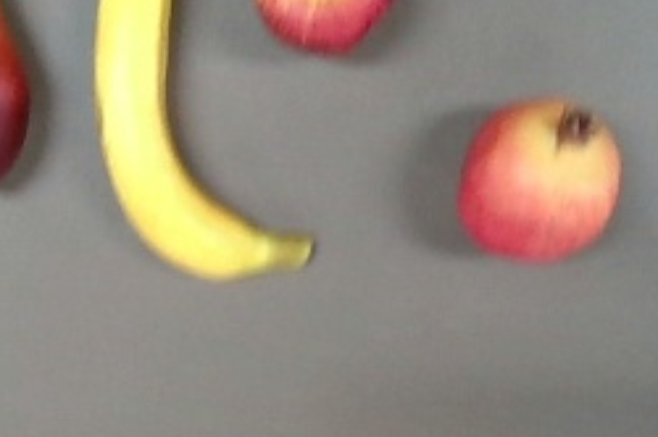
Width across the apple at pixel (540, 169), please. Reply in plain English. About 0.073 m, judging by the image.
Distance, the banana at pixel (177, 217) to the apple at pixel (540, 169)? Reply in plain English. Approximately 0.181 m.
